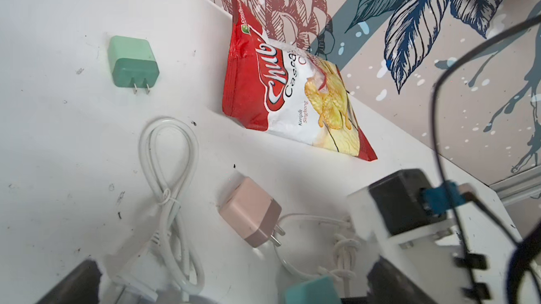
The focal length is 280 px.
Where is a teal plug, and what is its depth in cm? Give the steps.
Location: (131, 58)
Opposite edges: (132, 87), (134, 38)
Span in pixels = sqrt((134 - 132)^2 + (87 - 38)^2) = 49 px
True span: about 4.9 cm
Depth = focal length * true span / span in pixels = 280 * 4.9 / 49 = 28.0 cm
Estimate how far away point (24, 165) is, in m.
0.202
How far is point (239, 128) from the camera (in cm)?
34.1
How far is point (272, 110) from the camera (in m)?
0.352
